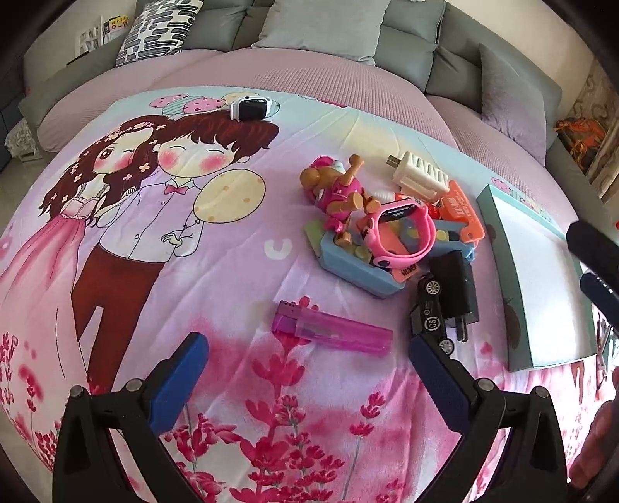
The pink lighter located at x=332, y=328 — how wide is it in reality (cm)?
Around 2.0 centimeters, I'd say.
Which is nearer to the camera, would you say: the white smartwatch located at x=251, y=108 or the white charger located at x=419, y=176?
The white charger, it seems.
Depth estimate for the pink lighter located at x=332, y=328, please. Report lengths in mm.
Estimated at 143 millimeters.
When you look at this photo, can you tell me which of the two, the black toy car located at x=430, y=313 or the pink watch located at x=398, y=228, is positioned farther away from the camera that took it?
The pink watch, it's more distant.
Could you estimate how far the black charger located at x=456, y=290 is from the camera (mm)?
Close to 144 millimeters.
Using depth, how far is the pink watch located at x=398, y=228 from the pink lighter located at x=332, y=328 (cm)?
Around 10.3 centimeters.
